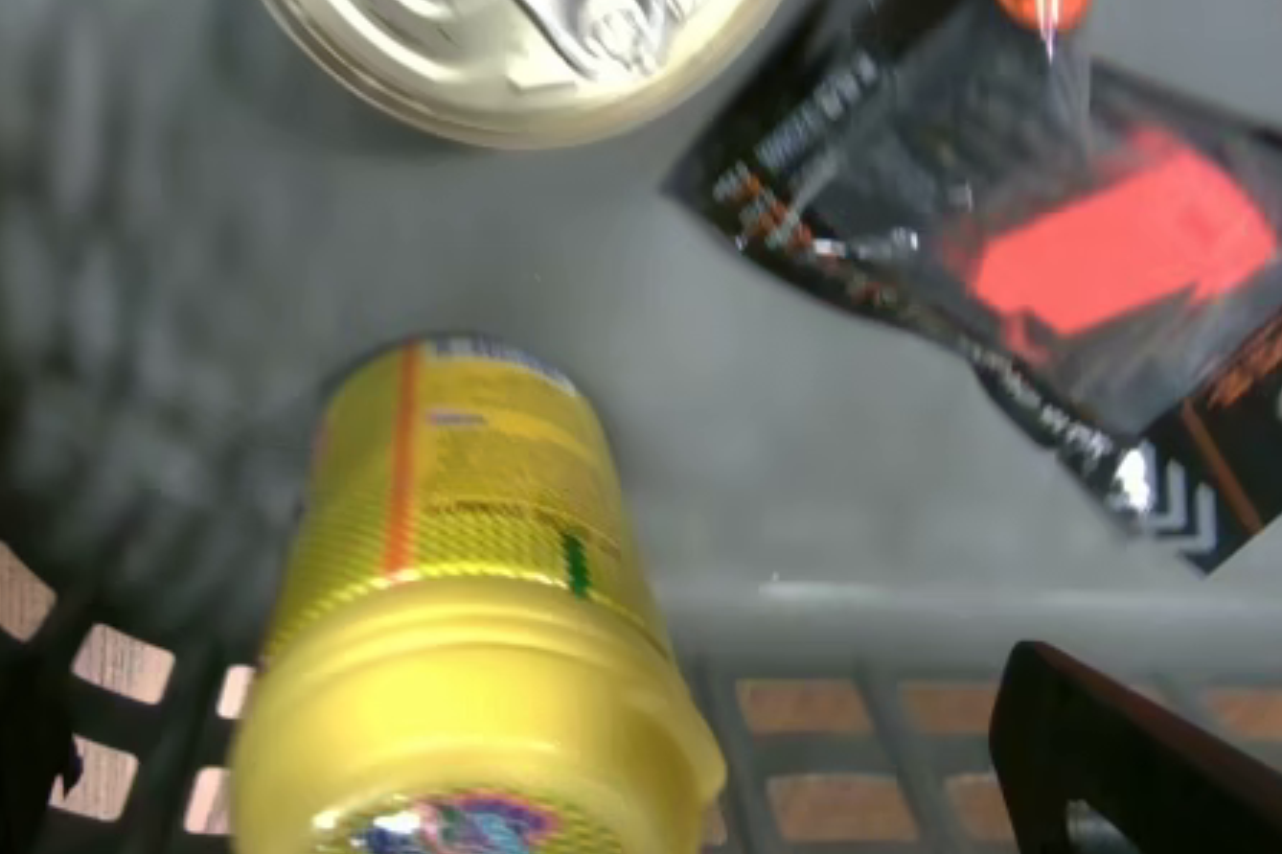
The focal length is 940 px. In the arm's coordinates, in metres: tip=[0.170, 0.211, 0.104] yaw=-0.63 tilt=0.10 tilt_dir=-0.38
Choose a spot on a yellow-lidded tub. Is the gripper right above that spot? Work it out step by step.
Yellow-lidded tub: pixel (475, 740)
Going straight down, the gripper lands at: (519, 675)
Error right in the picture ≈ -0.005 m
Error up in the picture ≈ -0.002 m
Picture right, in the arm's axes = (cos(yaw), sin(yaw)) = (cos(-0.63), sin(-0.63)) = (0.808, -0.589)
Picture up, in the arm's axes = (-sin(yaw), cos(yaw)) = (0.589, 0.808)
Move = error right · picture right + error up · picture up = -0.005 · (0.808, -0.589) + (-0.002) · (0.589, 0.808) = (-0.005, 0.001) m
New position = tip + move = (0.170, 0.211) + (-0.005, 0.001) = (0.165, 0.212) m
Distance to move = √((-0.005)² + 0.001²) = 0.005 m
Lined up (within 0.02 m)? 0.005 < 0.02, so yes
